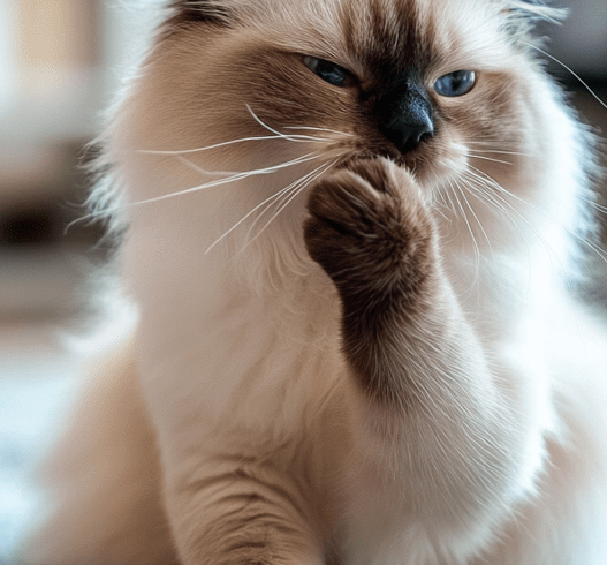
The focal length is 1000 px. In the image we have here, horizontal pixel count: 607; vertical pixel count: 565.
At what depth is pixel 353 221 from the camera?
80 centimetres

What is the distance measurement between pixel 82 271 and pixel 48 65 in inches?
35.1

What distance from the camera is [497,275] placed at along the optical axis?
39.3 inches

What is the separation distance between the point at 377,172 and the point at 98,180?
0.47 m

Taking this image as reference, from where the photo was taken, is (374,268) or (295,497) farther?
(295,497)

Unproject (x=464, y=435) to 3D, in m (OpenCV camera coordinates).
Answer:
(0.14, 0.14, 0.89)

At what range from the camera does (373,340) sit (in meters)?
0.84

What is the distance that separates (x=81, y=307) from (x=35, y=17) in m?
1.31

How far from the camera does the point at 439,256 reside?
869 millimetres

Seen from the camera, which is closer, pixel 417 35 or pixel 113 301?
pixel 417 35

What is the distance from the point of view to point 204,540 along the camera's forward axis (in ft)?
3.17

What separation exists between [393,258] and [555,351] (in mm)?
379

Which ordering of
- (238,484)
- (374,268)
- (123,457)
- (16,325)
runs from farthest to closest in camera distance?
(16,325), (123,457), (238,484), (374,268)

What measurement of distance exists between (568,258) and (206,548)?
518mm

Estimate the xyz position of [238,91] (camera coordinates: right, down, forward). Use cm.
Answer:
(-6, -18, 98)

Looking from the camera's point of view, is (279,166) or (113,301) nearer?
(279,166)

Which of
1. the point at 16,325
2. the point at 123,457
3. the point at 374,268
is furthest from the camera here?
the point at 16,325

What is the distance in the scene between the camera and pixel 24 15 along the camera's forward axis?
14.0 feet

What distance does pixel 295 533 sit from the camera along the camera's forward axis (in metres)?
0.97

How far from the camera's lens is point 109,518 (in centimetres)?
122

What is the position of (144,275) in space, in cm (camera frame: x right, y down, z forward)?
(-16, -1, 103)

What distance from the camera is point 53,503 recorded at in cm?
130

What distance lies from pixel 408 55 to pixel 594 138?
0.36m
